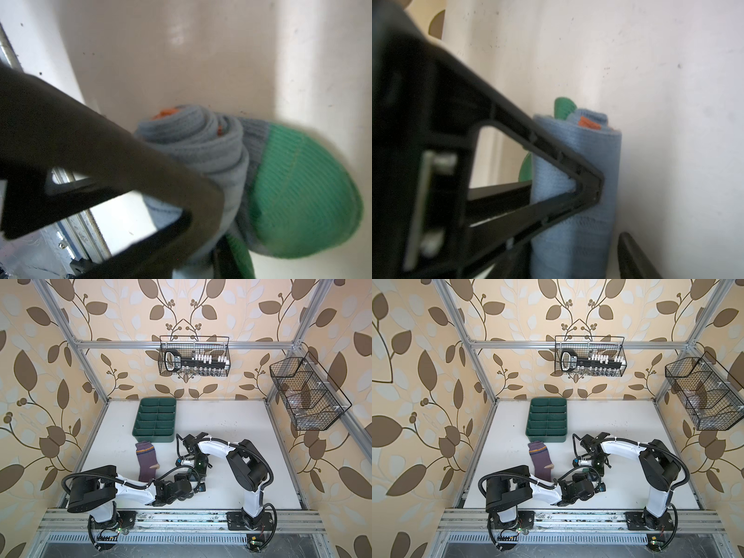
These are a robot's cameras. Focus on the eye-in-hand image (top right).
Are the gripper fingertips closer than 0.78cm to the grey-blue sock at <569, 238>? Write 1 for yes and 0 for no.
Answer: 0
